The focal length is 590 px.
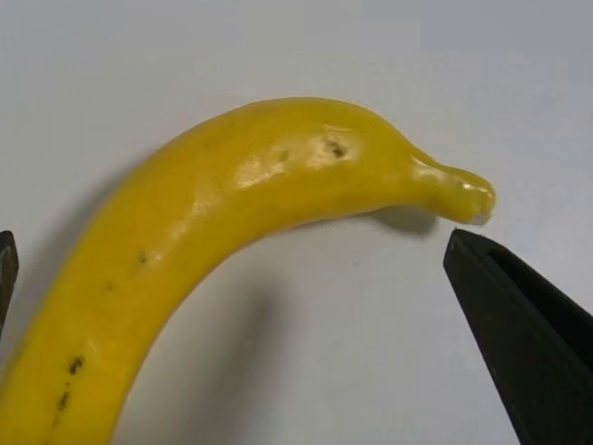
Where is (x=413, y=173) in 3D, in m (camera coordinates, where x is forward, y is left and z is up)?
(0.172, -0.031, 0.013)

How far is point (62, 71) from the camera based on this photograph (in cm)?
19.3

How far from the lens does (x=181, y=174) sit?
149 mm

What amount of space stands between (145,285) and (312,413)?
0.073 m

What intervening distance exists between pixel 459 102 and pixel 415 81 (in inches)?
0.64

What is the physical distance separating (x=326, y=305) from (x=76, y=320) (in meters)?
0.083

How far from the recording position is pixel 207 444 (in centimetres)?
17.4

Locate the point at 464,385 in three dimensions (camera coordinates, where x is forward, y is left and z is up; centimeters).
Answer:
(19.0, -5.1, -5.1)

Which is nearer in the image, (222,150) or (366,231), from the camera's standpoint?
(222,150)

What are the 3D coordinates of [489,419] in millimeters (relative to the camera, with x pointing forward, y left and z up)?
(189, -58, -61)

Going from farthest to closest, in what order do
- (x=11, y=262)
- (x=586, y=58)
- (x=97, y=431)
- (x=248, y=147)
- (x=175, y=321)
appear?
(x=586, y=58) → (x=175, y=321) → (x=248, y=147) → (x=97, y=431) → (x=11, y=262)

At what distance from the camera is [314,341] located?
0.609 feet

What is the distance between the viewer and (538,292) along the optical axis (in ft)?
0.354

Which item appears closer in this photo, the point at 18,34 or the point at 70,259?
the point at 70,259

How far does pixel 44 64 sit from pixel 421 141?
0.424 feet

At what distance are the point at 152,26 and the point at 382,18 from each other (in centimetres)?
7.9

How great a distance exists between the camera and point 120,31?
19.9cm

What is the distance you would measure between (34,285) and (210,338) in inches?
2.33

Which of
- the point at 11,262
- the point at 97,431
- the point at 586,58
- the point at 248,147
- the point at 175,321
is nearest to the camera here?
the point at 11,262

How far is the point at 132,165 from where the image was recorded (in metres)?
0.189

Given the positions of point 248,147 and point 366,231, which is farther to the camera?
point 366,231

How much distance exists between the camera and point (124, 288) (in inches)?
5.44

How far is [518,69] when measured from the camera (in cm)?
21.6
